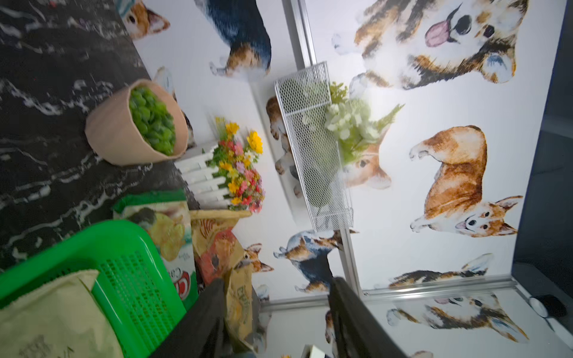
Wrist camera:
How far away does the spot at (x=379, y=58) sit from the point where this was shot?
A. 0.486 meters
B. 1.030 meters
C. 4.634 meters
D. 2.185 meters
A. 0.486 meters
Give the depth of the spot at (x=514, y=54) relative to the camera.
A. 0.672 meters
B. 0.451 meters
B. 0.451 meters
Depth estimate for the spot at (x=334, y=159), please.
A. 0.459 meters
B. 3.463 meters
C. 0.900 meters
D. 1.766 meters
A. 0.459 meters
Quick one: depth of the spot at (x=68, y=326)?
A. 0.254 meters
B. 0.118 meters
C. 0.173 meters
A. 0.254 meters
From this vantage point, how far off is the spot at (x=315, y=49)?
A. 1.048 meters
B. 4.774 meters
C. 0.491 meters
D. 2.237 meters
C. 0.491 meters
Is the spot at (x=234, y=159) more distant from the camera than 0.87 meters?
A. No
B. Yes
A. No
